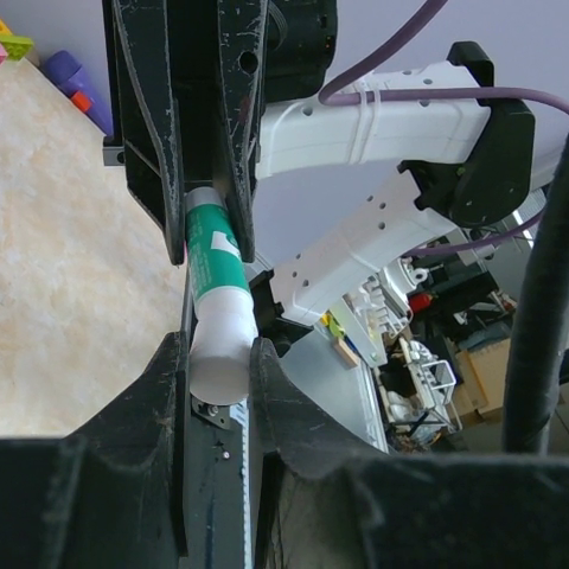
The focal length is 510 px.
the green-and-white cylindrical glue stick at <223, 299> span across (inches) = 0.7
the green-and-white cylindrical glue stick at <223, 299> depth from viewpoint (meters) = 0.156
